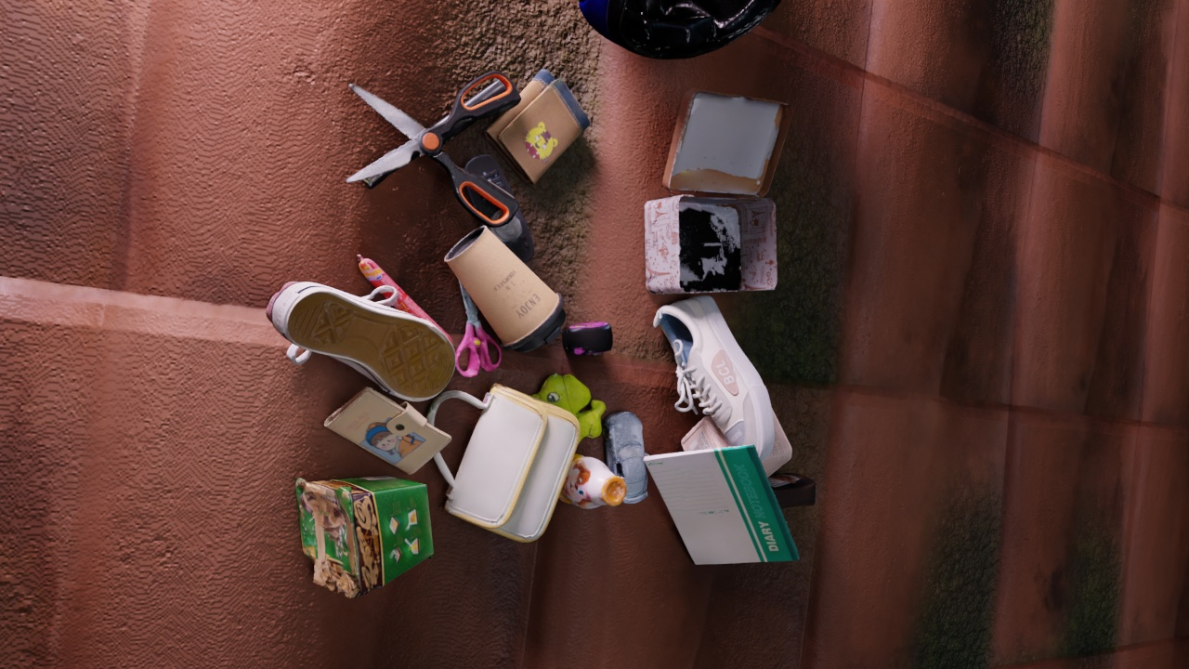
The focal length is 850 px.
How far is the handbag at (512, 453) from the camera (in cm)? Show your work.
Endpoints: (427, 416), (569, 469)
True size ~ 17.6 cm
Size in the image = sqrt((569 - 427)**2 + (469 - 416)**2) = 152 px
Depth = focal length * true size / size in the image = 850 * 17.6 / 152 = 98.4 cm
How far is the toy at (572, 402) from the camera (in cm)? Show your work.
Endpoints: (543, 381), (602, 432)
True size ~ 9.7 cm
Size in the image = sqrt((602 - 543)**2 + (432 - 381)**2) = 78 px
Depth = focal length * true size / size in the image = 850 * 9.7 / 78 = 105.7 cm
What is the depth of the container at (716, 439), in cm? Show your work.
Endpoints: (692, 427), (791, 457)
True size ~ 14.3 cm
Size in the image = sqrt((791 - 692)**2 + (457 - 427)**2) = 103 px
Depth = focal length * true size / size in the image = 850 * 14.3 / 103 = 118.0 cm
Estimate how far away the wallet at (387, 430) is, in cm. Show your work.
Endpoints: (346, 402), (436, 454)
True size ~ 11.3 cm
Size in the image = sqrt((436 - 346)**2 + (454 - 402)**2) = 104 px
Depth = focal length * true size / size in the image = 850 * 11.3 / 104 = 92.4 cm
